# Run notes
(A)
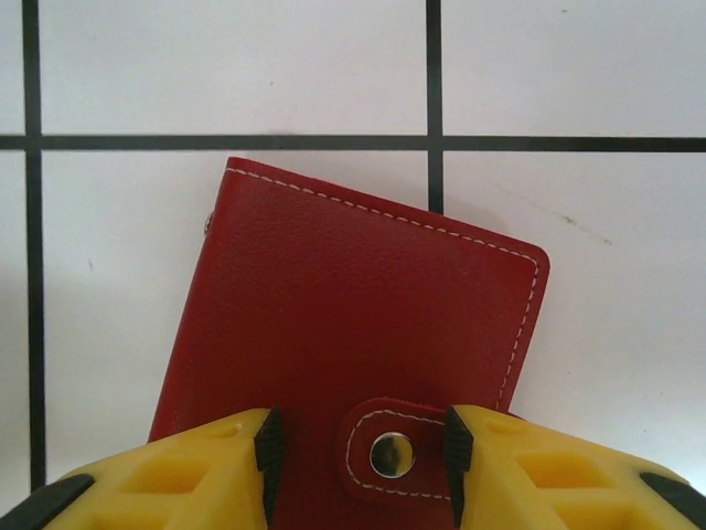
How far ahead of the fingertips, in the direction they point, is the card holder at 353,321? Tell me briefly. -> About 1.1 centimeters along the axis.
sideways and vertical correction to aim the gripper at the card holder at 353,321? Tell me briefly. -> 0.2 centimeters left and 2.0 centimeters up.
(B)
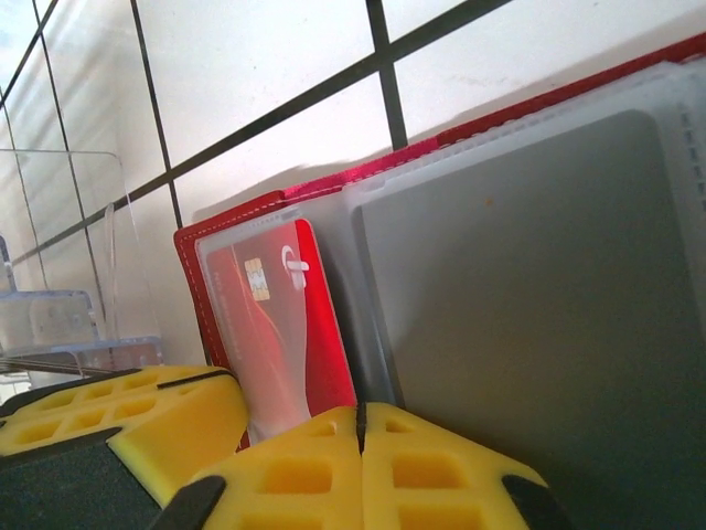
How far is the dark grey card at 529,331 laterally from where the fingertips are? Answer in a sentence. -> That's 2.7 centimeters right.
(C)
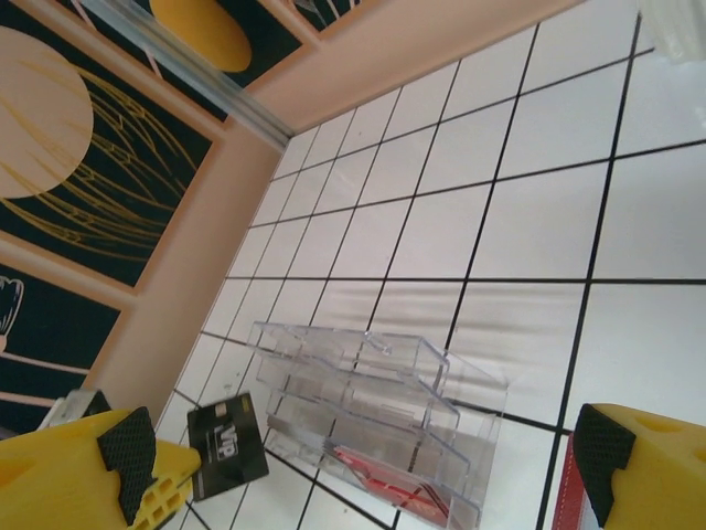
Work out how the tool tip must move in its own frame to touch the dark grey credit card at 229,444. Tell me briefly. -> About 9.6 centimeters left, 19.2 centimeters down and 16.6 centimeters forward.
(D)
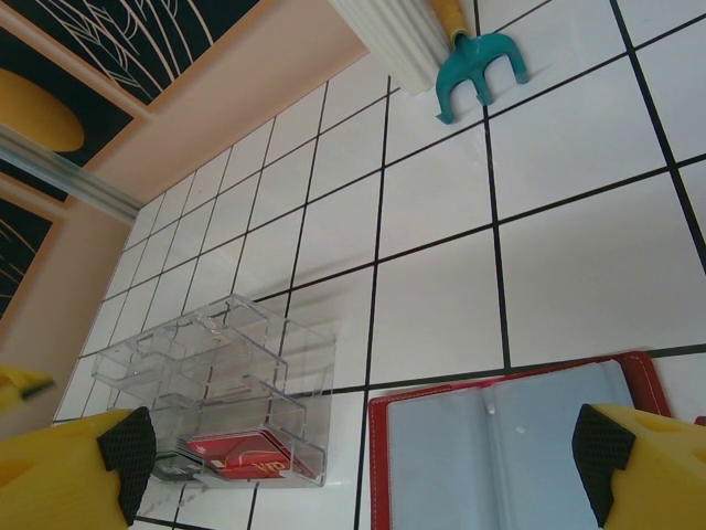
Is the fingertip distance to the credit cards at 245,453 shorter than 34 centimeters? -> Yes.
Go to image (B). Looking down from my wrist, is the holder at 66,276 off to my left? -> Yes.
